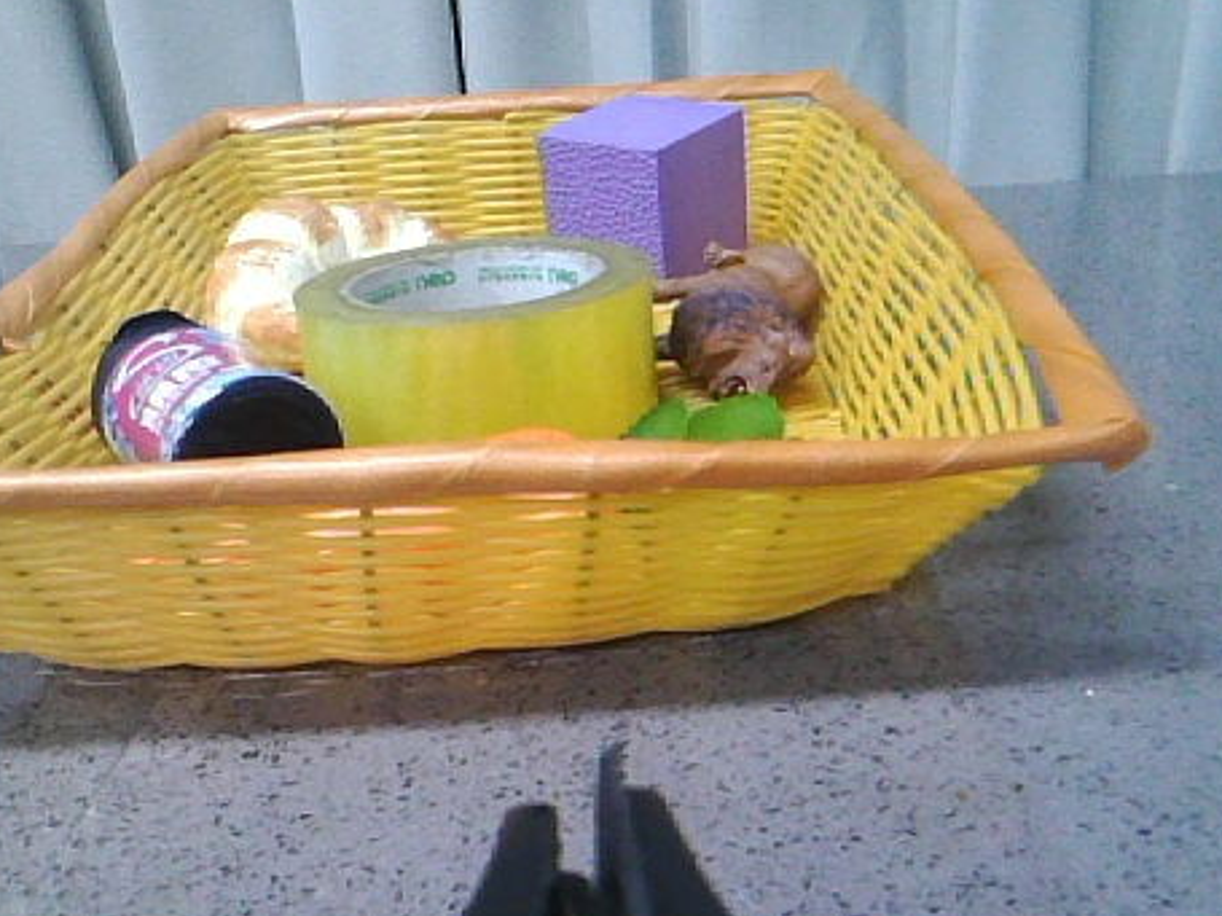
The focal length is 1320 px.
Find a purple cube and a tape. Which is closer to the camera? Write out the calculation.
Purple cube: pixel (648, 178), depth ≈ 49.5 cm
Tape: pixel (479, 337), depth ≈ 36.0 cm
Comparison: 36.0 < 49.5
Closer to the camera: tape
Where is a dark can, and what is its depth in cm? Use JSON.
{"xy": [194, 396], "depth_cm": 33.7}
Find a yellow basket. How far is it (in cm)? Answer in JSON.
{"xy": [385, 554], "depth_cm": 26.7}
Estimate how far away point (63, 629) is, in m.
0.290
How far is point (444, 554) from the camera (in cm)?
26.9
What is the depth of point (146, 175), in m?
0.520
